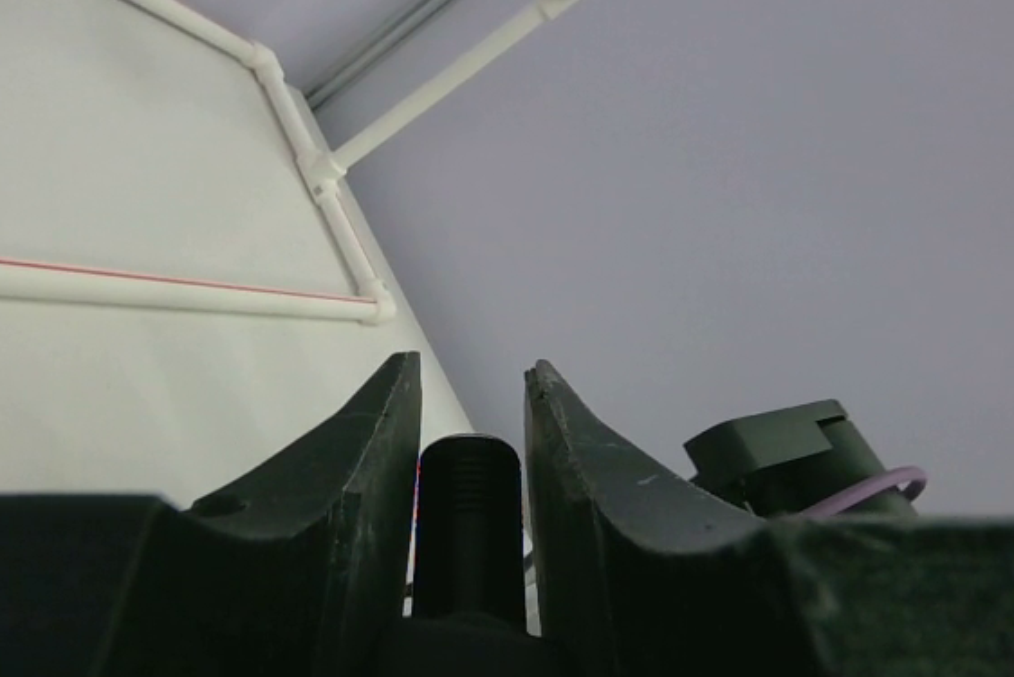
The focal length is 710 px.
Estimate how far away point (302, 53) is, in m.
1.000
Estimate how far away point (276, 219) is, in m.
0.761
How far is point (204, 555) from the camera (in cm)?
4.1
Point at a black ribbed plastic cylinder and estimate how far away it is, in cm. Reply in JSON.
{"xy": [470, 565], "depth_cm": 12.0}
